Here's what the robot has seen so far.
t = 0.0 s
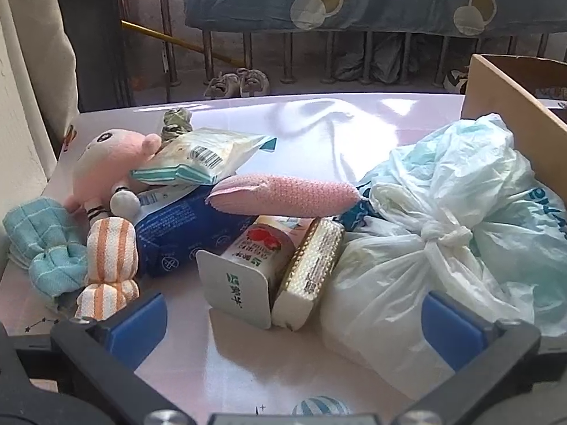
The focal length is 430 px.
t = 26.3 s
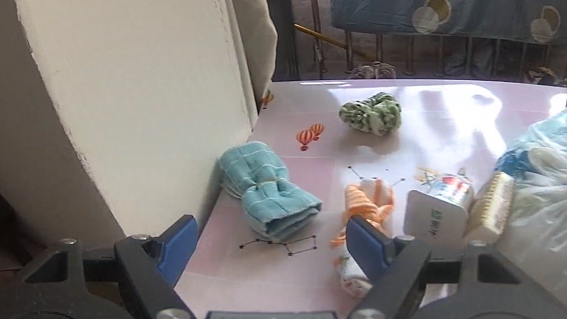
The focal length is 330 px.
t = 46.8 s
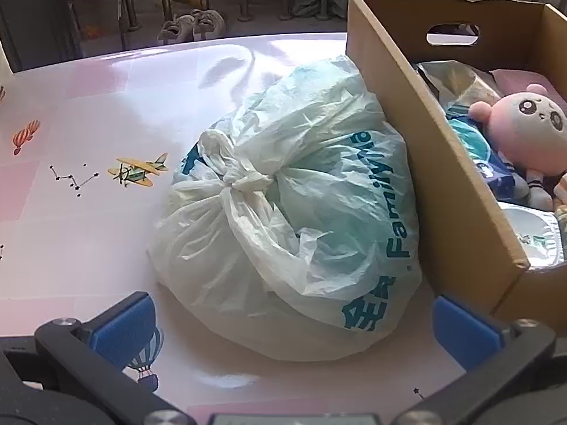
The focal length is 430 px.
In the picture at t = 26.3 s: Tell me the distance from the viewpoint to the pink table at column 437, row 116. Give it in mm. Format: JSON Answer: {"value_mm": 463}
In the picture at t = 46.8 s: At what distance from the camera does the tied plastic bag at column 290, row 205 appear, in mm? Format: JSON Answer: {"value_mm": 301}
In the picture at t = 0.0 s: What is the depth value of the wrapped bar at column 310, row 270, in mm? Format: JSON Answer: {"value_mm": 297}
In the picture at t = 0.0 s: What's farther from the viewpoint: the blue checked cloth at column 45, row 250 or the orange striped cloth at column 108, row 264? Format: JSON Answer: {"value": "blue checked cloth"}
